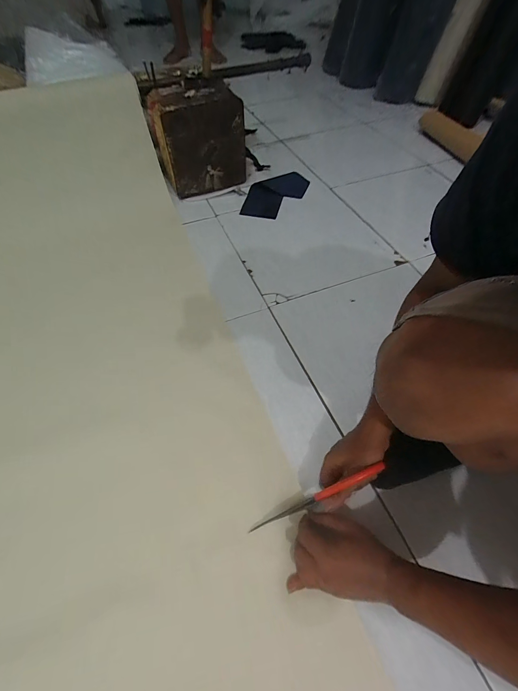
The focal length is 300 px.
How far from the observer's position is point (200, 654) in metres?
0.364

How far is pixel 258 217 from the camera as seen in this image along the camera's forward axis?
0.903 metres

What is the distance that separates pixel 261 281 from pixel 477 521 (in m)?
0.610

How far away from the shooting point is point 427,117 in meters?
1.272

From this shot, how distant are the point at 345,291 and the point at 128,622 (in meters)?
0.708

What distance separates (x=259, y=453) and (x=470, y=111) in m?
1.595

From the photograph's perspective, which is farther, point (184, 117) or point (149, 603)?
point (184, 117)

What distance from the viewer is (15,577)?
416 millimetres

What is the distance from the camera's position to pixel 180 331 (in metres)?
0.648

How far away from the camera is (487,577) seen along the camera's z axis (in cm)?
40.9

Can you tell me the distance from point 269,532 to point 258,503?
0.141 ft

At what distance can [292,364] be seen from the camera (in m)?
0.614

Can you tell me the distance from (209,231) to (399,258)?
0.534m

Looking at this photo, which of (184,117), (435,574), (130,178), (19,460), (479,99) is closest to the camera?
(435,574)

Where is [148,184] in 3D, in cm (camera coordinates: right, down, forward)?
(-32.8, -47.5, 88.5)

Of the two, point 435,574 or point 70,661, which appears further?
point 70,661

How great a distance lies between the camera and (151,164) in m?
0.885

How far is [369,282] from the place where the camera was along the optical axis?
2.473 ft

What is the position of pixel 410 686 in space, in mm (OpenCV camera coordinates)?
(181, 407, 357)

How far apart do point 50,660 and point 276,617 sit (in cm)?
28.3

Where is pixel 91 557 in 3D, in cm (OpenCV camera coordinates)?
(-23.7, 30.0, 42.2)

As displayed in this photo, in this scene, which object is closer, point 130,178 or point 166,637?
point 166,637

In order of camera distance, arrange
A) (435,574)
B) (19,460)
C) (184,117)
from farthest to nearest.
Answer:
(184,117), (19,460), (435,574)
